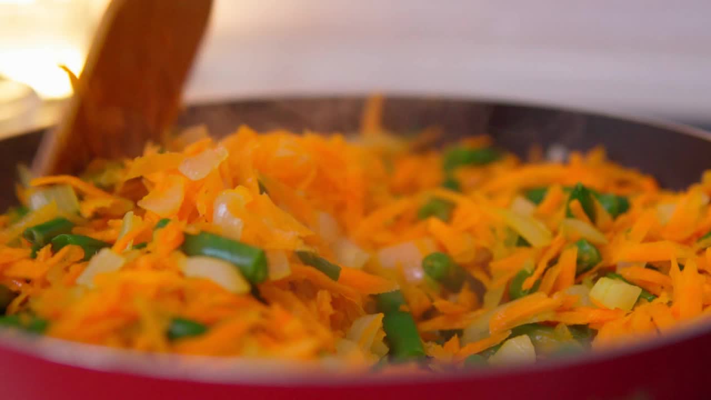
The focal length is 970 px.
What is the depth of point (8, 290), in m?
0.31
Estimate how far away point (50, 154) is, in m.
0.37
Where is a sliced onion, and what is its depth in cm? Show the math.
Location: (216, 273)
Edge pixels: (185, 260), (249, 286)
Size in pixels = √((249 - 185)² + (286 - 260)²) = 69 px
True size ≈ 2.0 cm
Distance = focal length · true size / size in pixels = 970 · 2.0 / 69 = 28.1 cm
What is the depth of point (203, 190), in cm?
32.5
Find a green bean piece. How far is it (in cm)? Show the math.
Location: (229, 254)
Edge pixels: (185, 237), (268, 269)
Size in pixels = √((268 - 185)² + (269 - 237)²) = 89 px
True size ≈ 2.7 cm
Distance = focal length · true size / size in pixels = 970 · 2.7 / 89 = 29.4 cm
